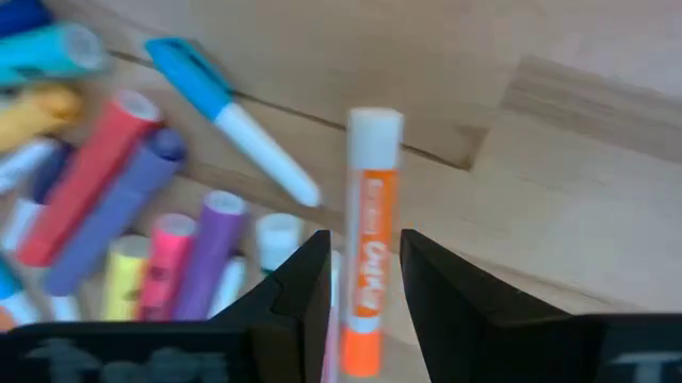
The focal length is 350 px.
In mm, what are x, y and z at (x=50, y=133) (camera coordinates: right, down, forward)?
(-139, -27, 165)

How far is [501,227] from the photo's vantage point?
0.438 ft

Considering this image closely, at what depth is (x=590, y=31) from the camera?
0.346 feet

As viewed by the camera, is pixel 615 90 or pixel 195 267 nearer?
pixel 615 90

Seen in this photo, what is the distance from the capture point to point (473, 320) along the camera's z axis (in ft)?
0.204

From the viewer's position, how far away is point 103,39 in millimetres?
143

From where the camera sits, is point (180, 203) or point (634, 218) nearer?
point (634, 218)

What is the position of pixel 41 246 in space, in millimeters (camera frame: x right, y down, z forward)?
(-151, 29, 174)

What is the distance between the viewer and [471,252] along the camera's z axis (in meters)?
0.140

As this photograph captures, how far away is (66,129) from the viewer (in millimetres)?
163

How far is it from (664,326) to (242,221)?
141 mm

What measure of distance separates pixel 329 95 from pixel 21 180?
0.555 feet

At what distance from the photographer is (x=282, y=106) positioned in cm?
13.6

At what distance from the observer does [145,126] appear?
0.461 feet

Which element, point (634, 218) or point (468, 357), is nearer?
point (468, 357)

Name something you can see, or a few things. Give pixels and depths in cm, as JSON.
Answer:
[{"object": "orange marker", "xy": [369, 250], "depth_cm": 13.6}]

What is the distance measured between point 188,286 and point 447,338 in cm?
13.2

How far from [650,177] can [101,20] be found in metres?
0.213
